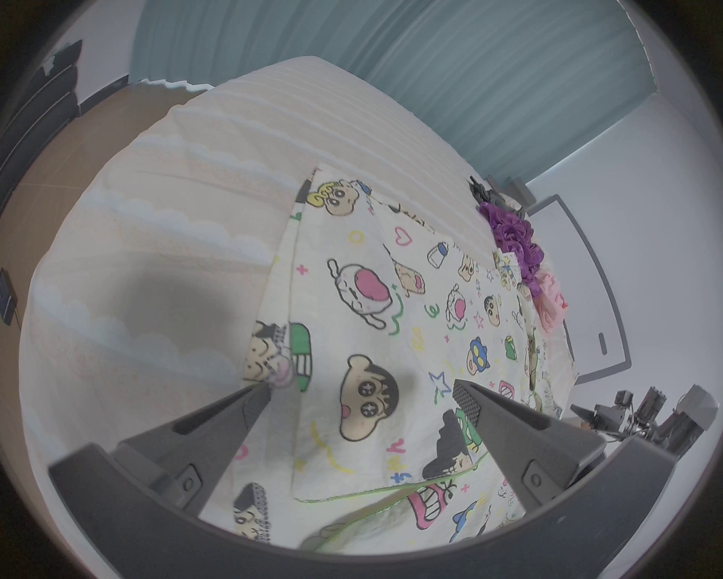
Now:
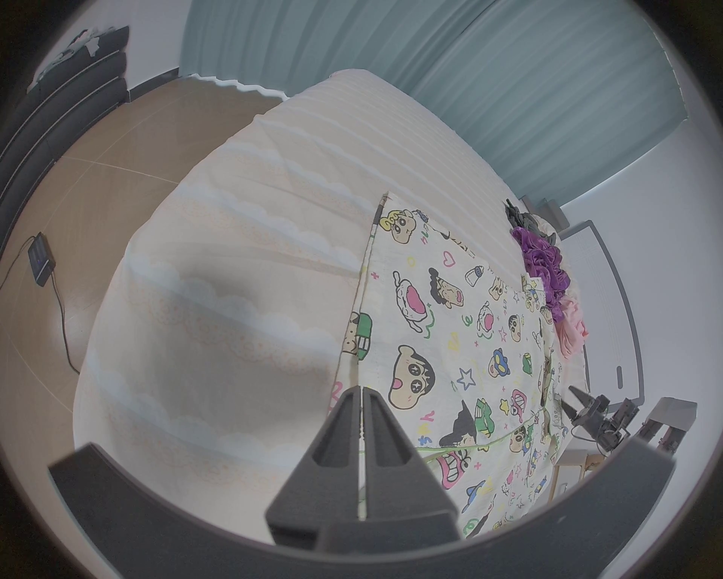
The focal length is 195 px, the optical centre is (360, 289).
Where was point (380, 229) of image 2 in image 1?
[308, 207]
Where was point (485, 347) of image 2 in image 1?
[458, 340]
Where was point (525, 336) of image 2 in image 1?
[504, 317]
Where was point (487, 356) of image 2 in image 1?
[462, 350]
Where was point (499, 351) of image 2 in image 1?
[477, 340]
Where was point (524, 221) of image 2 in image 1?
[491, 198]
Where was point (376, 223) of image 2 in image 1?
[301, 200]
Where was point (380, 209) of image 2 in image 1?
[307, 184]
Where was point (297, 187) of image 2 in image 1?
[195, 170]
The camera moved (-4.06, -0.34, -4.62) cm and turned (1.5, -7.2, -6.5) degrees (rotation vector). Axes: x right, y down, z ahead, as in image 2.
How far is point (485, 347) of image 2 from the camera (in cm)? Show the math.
Match in image 1: (458, 340)
Lens distortion: too large to triangulate
Estimated depth ≈ 22.2 cm
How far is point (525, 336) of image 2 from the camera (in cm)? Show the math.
Match in image 1: (504, 317)
Lens distortion: too large to triangulate
Estimated depth ≈ 29.7 cm
